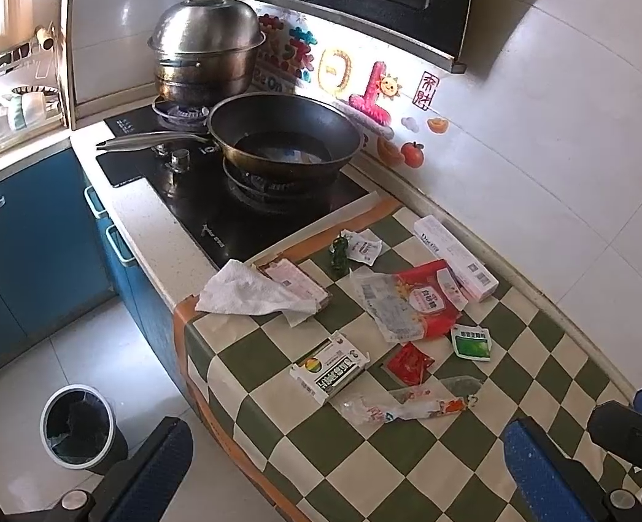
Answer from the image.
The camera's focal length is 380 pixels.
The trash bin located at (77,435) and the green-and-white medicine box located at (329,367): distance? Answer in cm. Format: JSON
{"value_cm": 93.3}
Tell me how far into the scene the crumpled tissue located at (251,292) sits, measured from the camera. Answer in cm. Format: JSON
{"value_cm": 55.9}
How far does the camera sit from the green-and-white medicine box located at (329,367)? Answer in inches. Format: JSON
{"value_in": 19.7}
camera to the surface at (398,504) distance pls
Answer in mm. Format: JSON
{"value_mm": 399}
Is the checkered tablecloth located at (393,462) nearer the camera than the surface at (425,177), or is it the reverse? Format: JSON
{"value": "checkered tablecloth located at (393,462)"}
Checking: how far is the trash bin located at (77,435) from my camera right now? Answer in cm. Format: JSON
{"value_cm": 88.0}
